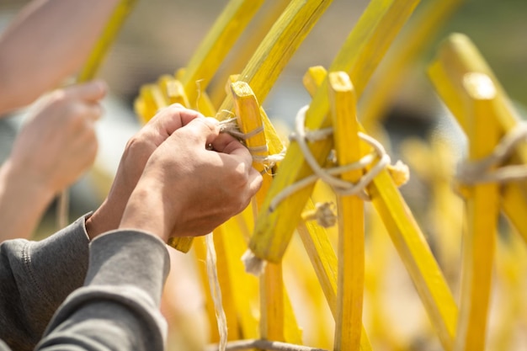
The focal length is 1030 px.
**Find the true width of the loop of rope at 333,171. Answer in cm. Format: JSON**
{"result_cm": 8.0}

